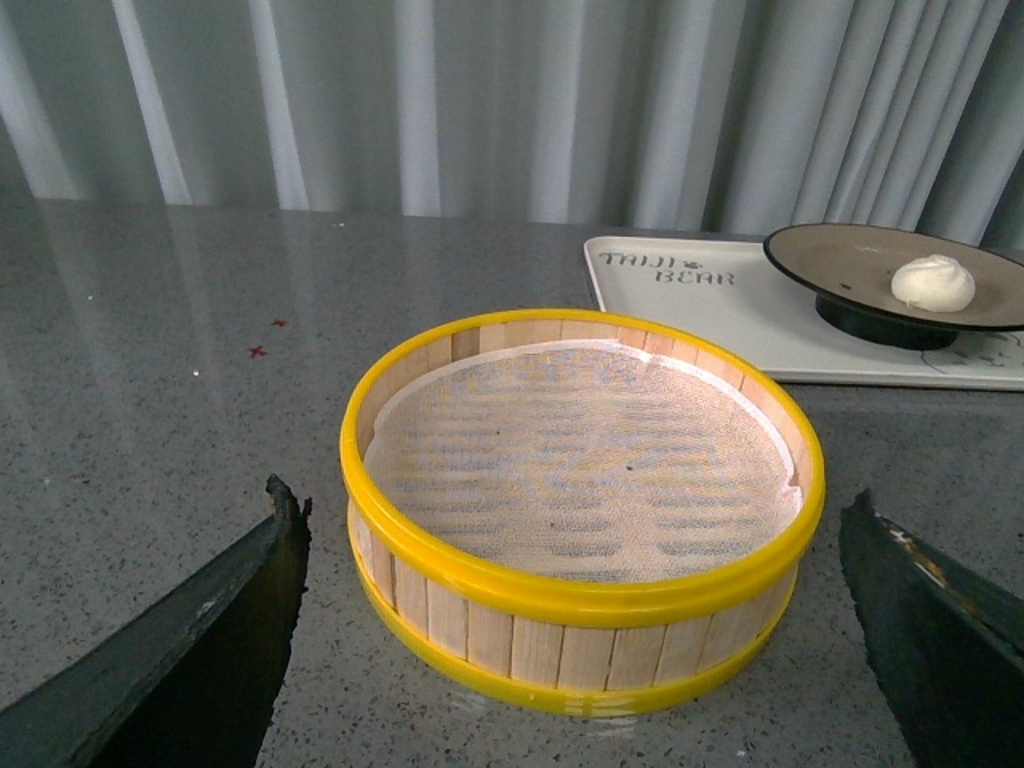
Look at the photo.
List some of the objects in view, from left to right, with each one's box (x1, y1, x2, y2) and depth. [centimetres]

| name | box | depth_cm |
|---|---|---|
| yellow bamboo steamer basket | [341, 309, 824, 717] | 30.1 |
| white tray | [584, 237, 1024, 390] | 59.5 |
| brown round plate | [763, 224, 1024, 349] | 57.8 |
| white bun | [891, 254, 976, 312] | 48.8 |

